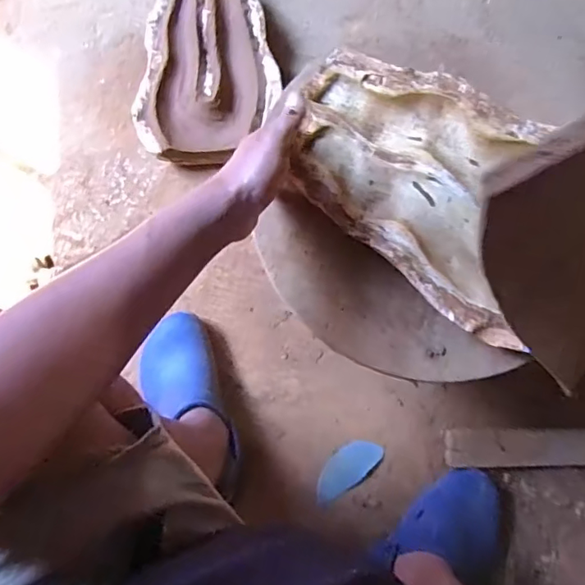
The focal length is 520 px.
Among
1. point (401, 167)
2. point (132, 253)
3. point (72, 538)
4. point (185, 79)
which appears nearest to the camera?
point (132, 253)

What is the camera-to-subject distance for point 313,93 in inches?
21.68

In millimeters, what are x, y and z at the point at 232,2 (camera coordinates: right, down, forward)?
(-102, -492, 806)

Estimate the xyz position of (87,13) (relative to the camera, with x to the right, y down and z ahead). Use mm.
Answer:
(-367, -497, 840)

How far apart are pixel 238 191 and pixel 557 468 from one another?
2.293 ft

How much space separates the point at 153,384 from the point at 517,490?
0.56 meters

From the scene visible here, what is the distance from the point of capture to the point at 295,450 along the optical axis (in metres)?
0.81

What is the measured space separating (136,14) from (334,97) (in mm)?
521

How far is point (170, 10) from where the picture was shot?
799 mm

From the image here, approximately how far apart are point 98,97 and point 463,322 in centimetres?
70.3

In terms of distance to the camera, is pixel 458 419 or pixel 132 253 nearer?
pixel 132 253

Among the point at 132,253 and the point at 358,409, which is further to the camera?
the point at 358,409

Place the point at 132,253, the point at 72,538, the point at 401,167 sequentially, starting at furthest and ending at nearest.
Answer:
1. the point at 401,167
2. the point at 72,538
3. the point at 132,253

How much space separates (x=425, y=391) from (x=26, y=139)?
2.517ft

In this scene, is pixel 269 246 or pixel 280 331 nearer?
pixel 269 246

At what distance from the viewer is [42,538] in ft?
1.26

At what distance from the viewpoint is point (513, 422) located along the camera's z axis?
80.5cm

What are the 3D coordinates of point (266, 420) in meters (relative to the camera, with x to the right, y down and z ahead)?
(-0.043, 0.187, 0.821)

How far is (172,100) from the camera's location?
2.588 feet

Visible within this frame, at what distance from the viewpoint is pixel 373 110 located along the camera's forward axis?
0.56 metres

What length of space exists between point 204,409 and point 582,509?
57.3 centimetres

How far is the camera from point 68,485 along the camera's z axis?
397 mm

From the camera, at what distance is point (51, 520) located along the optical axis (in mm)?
389
